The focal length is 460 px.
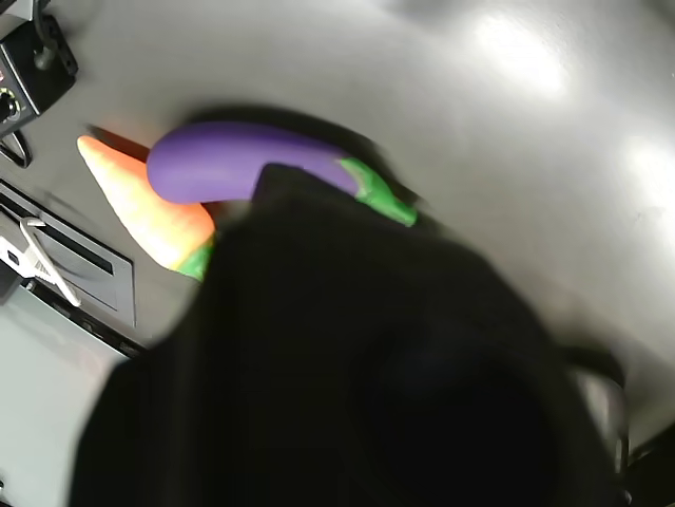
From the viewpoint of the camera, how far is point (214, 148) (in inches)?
8.33

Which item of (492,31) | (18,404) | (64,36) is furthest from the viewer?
(18,404)

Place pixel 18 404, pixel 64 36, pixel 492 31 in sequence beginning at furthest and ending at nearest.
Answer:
pixel 18 404, pixel 64 36, pixel 492 31

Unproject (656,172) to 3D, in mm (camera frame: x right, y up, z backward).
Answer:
(161, 41, -167)

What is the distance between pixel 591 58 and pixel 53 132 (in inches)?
13.54

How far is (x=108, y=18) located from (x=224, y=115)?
0.093m

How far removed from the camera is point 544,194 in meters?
0.204

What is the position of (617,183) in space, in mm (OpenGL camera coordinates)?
(142, 36, -182)

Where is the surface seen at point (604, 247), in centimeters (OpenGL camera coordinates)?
(15.3, 0.5, -21.1)

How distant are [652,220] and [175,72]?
266 mm

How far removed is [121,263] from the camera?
0.385m

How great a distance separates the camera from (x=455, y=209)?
23.0 cm

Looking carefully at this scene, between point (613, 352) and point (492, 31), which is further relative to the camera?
point (613, 352)

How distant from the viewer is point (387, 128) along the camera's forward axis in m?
0.207

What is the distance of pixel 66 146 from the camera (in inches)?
11.30

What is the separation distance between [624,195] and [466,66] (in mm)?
104

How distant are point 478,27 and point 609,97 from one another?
0.065 metres

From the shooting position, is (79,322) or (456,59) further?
(79,322)

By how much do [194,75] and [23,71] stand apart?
0.111m

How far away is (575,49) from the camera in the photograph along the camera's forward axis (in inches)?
5.71

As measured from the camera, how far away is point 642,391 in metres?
0.292

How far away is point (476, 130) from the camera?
0.629 ft

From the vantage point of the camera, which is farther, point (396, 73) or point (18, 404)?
point (18, 404)
